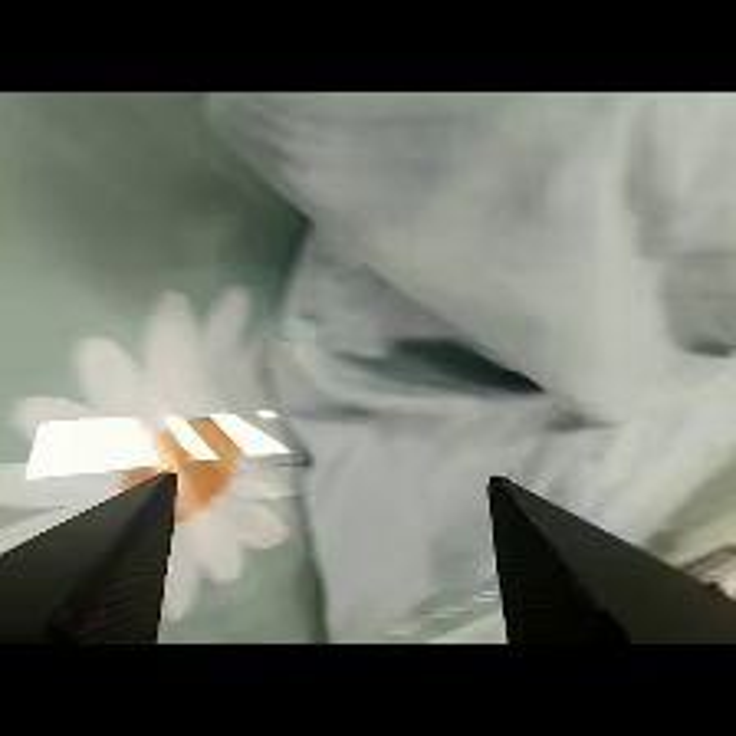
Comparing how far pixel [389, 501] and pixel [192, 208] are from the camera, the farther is pixel [389, 501].
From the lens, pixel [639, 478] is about 0.490 m away.
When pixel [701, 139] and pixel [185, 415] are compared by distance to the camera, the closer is pixel [185, 415].
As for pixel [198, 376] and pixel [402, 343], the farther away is pixel [402, 343].
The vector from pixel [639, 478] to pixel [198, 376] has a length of 0.352 m.
